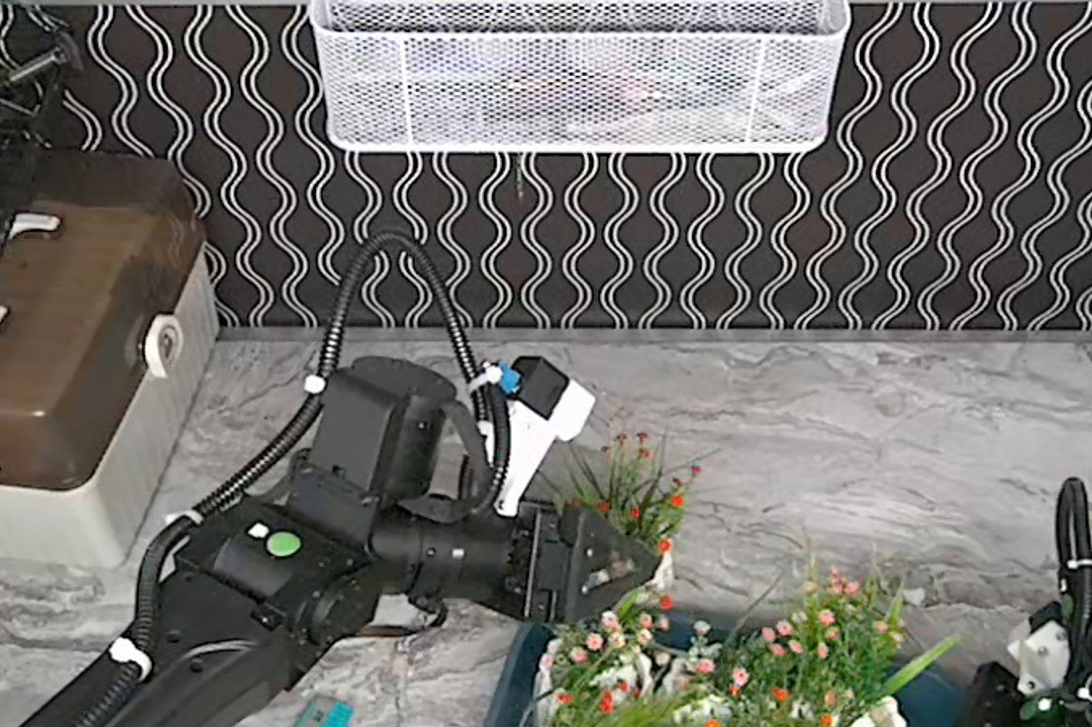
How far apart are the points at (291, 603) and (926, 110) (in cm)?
79.5
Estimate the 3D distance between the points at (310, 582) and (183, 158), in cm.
68.8
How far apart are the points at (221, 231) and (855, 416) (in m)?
0.638
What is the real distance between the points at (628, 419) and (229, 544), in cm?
63.9
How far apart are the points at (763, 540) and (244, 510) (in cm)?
60.7
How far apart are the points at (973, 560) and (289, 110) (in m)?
0.726
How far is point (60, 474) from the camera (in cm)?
94.3
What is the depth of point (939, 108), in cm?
107.5
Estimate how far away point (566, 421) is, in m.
0.695
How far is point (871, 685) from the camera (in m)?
0.864
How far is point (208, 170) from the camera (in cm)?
112.4
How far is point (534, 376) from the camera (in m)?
0.687
